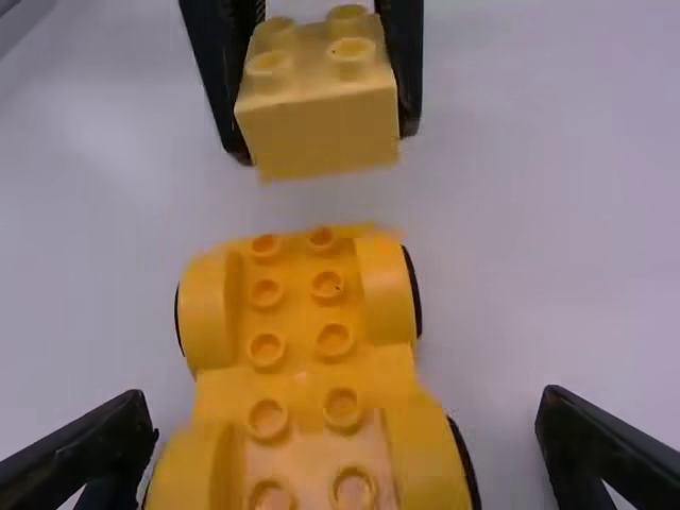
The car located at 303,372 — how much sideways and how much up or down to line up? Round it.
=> 1cm left and 1cm up
